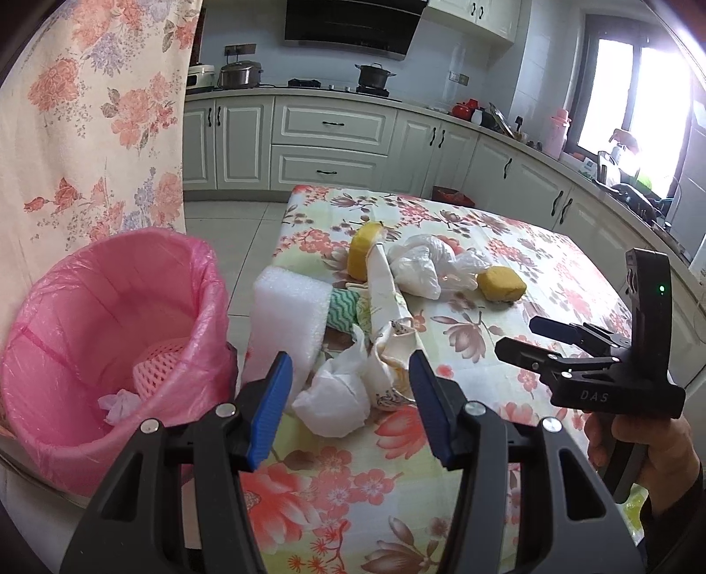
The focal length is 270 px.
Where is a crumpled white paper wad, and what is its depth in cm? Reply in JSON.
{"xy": [336, 402], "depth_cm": 15.8}
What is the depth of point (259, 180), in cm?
161.6
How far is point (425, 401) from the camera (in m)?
0.096
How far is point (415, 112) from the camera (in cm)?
137.2
